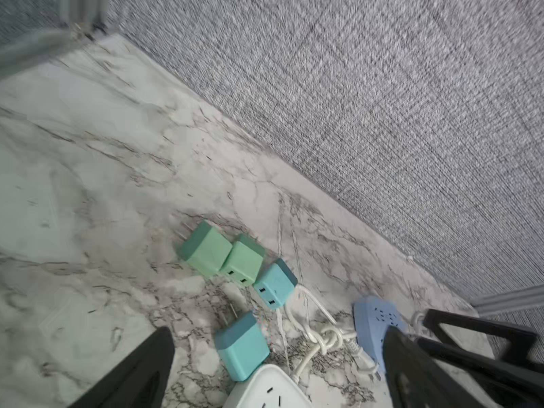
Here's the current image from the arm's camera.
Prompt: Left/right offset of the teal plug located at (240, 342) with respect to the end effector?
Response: 0.032 m to the left

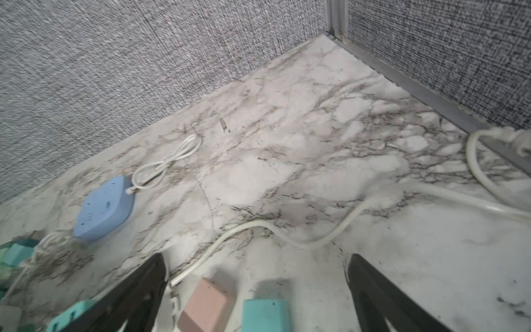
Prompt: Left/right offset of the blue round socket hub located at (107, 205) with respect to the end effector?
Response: 0.276 m to the left

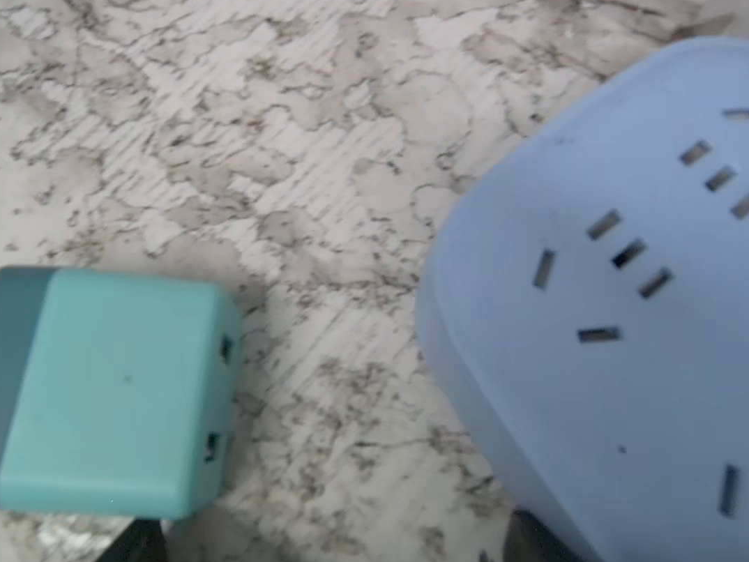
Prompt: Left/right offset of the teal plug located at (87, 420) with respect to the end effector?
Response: 0.044 m to the left

